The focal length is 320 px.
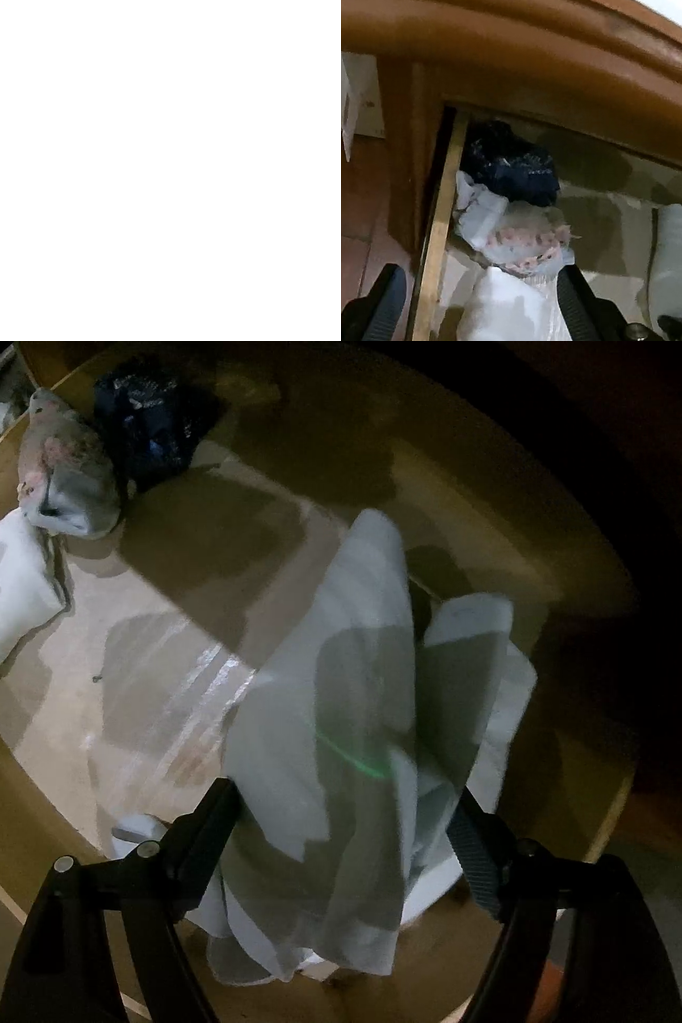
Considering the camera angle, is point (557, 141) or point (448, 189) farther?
point (557, 141)

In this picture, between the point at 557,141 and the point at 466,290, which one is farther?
the point at 557,141

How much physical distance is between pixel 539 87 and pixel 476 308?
0.549ft

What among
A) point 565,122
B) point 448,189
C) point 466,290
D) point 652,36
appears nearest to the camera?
point 652,36

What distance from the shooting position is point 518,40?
7.4cm

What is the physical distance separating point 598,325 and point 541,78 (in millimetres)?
71

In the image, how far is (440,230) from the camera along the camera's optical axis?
7.44 inches

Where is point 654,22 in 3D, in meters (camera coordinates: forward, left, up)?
(0.076, -0.041, 0.042)

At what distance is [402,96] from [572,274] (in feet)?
0.36

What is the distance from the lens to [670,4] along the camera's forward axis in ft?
0.27

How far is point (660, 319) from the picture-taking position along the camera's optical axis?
9.72 inches

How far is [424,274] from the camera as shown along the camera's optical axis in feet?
0.57

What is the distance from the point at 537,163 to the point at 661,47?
17.5 centimetres

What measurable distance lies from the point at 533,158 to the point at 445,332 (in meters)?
0.15

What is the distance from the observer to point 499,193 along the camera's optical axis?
9.45 inches

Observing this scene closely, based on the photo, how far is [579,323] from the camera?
92mm

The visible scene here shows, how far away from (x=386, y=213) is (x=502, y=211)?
1.169 feet

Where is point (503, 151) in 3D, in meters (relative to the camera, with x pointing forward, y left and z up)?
(0.240, 0.006, 0.014)

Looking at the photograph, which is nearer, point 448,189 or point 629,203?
point 448,189

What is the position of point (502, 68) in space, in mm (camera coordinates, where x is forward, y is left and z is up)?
(79, 2, 26)

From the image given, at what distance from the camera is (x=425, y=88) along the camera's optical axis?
0.452 ft

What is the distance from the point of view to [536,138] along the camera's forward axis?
317 mm

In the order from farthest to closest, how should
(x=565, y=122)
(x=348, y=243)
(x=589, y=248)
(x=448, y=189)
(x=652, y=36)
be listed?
1. (x=348, y=243)
2. (x=589, y=248)
3. (x=448, y=189)
4. (x=565, y=122)
5. (x=652, y=36)
